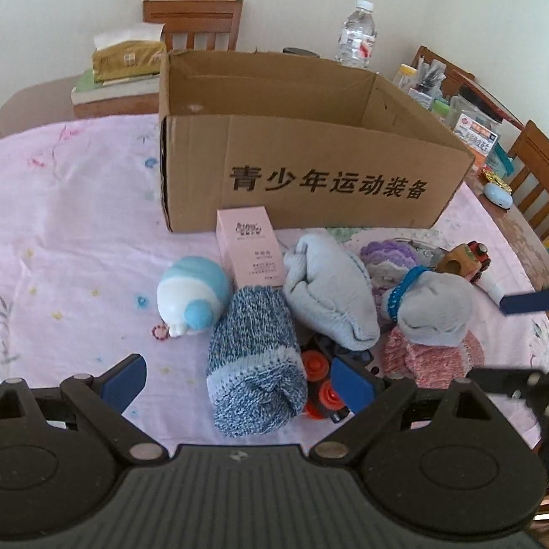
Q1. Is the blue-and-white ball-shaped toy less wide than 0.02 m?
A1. no

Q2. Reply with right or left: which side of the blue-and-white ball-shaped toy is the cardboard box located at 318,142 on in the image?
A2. right

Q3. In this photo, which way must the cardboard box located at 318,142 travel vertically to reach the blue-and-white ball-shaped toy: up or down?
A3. down

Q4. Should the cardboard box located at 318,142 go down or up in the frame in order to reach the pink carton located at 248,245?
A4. down

